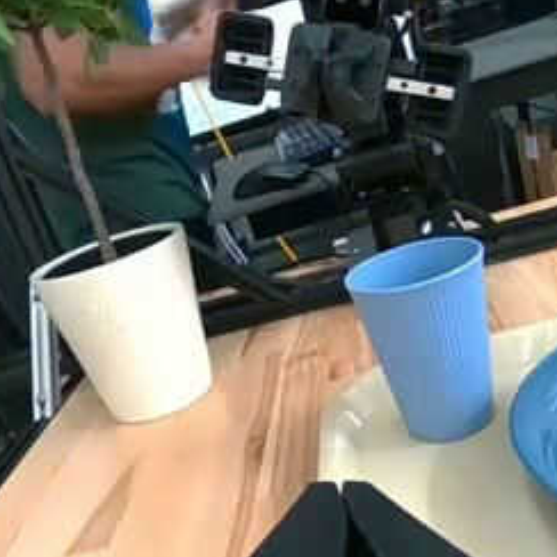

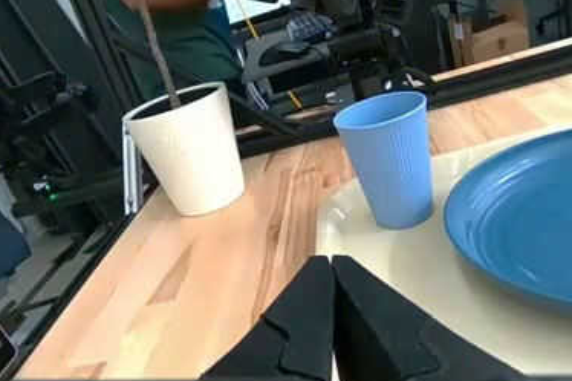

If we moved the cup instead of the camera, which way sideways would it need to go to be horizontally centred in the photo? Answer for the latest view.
Left.
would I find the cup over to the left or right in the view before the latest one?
Right.
